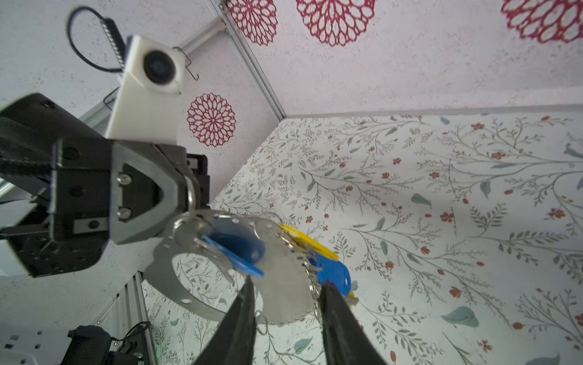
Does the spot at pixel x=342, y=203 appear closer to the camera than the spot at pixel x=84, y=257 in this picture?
No.
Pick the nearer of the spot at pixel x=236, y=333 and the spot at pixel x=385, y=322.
The spot at pixel x=236, y=333.
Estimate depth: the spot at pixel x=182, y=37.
61.6 cm.
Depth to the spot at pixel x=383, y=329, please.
26.1 cm.
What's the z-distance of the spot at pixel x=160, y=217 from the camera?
11.2 cm.
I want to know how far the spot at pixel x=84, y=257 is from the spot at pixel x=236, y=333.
16.4 cm.
